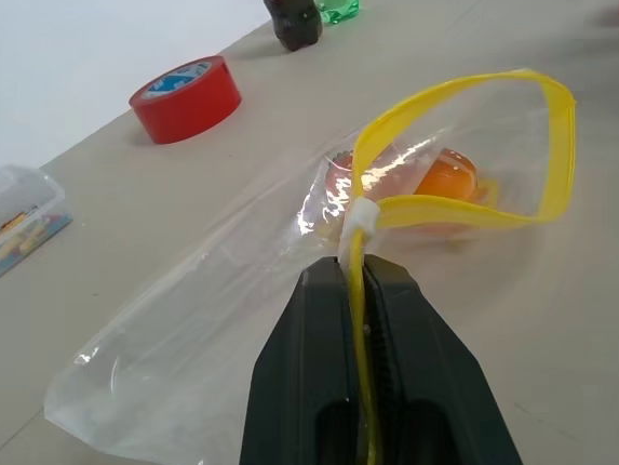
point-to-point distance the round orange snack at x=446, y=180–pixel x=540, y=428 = 10cm
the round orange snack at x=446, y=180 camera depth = 19cm
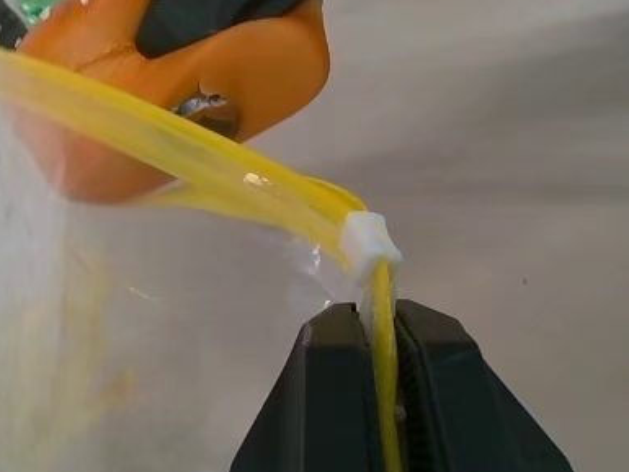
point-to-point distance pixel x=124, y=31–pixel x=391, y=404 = 10cm
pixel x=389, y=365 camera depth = 8cm
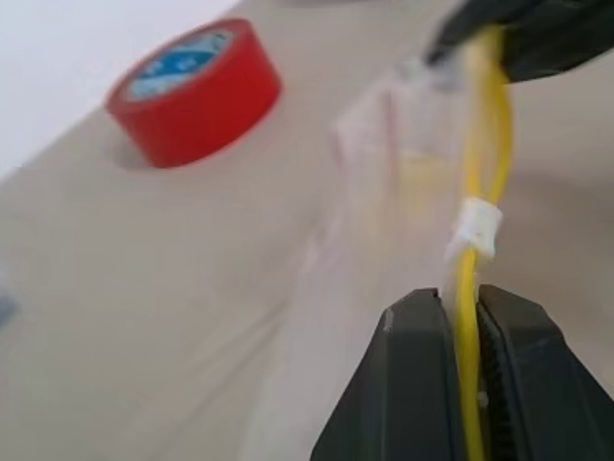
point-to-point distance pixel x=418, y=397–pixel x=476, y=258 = 3cm
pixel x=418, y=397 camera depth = 7cm
